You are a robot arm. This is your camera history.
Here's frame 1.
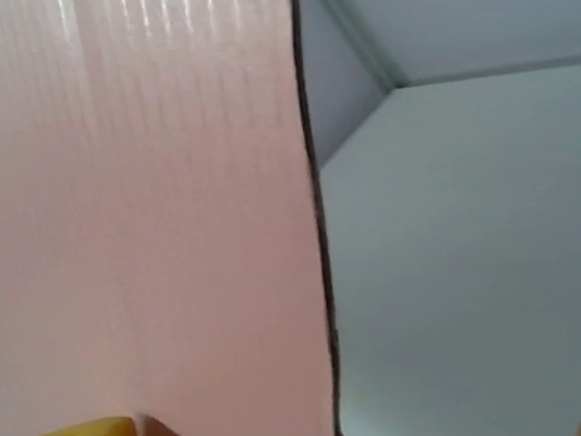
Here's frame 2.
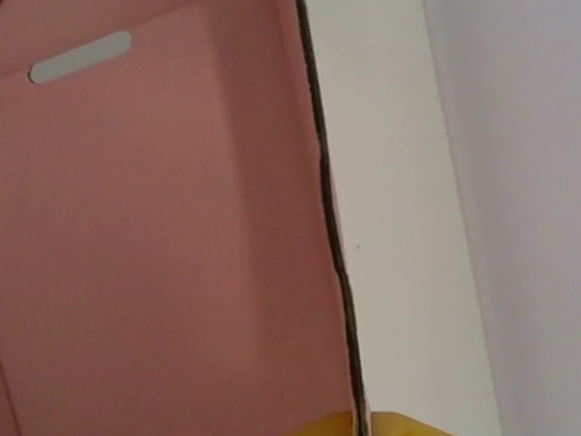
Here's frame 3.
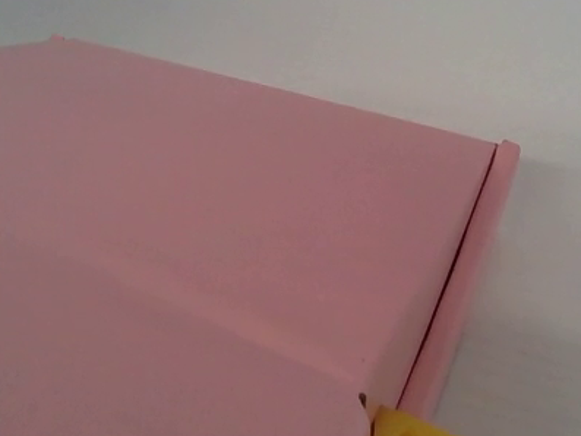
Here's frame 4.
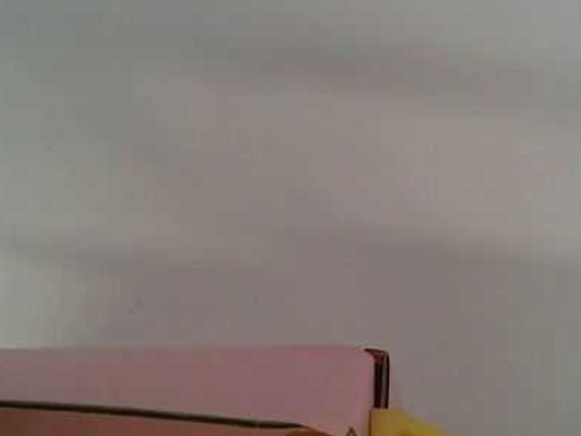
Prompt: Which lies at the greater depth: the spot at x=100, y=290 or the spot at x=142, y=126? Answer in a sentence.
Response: It's the spot at x=142, y=126.

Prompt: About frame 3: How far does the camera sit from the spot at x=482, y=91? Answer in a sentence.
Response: It's roughly 0.209m from the lens.

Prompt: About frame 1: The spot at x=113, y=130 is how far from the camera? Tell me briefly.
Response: Close to 0.091m.

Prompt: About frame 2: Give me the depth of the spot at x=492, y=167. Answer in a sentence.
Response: The depth is 0.468m.

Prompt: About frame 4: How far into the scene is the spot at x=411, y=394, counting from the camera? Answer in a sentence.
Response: I'd estimate 0.194m.

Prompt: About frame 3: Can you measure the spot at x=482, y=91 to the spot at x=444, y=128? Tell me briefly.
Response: Close to 0.024m.

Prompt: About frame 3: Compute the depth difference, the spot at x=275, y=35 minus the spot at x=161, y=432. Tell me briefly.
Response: Looks like 0.174m.

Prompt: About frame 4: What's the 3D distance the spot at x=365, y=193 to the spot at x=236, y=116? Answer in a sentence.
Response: They're about 0.079m apart.

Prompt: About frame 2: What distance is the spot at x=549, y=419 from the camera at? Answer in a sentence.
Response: The camera is 0.475m from the spot at x=549, y=419.

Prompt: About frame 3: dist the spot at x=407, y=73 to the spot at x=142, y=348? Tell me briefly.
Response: ~0.168m

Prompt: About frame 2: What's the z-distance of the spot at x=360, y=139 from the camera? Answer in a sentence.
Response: Its depth is about 0.321m.

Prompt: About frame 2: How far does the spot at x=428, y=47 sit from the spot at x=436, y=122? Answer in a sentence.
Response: It comes to 0.057m.

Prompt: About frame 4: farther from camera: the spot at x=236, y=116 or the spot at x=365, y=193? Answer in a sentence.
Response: The spot at x=236, y=116 is more distant.

